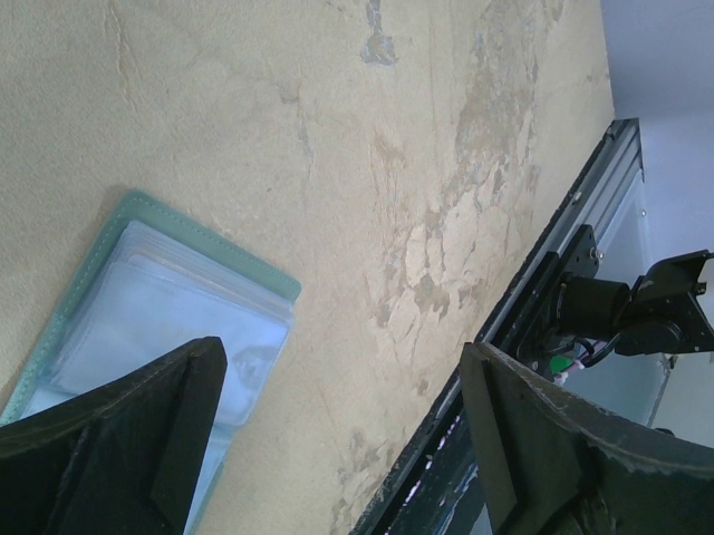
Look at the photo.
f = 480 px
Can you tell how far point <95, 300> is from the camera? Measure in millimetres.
186
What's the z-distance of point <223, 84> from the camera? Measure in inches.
8.9
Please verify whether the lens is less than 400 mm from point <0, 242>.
Yep.
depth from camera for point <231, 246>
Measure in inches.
9.4
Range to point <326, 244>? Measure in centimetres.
28.4
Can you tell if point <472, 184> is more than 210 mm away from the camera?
Yep.
